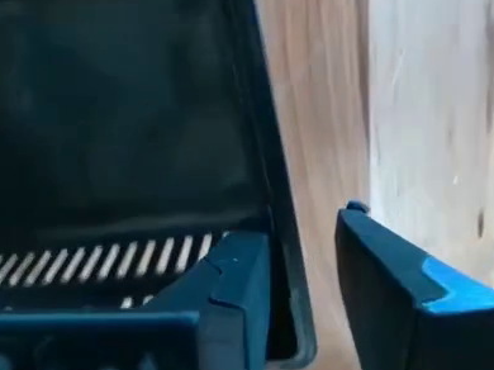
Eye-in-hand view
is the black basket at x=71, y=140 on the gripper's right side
No.

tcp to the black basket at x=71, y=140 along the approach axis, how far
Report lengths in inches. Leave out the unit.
1.4

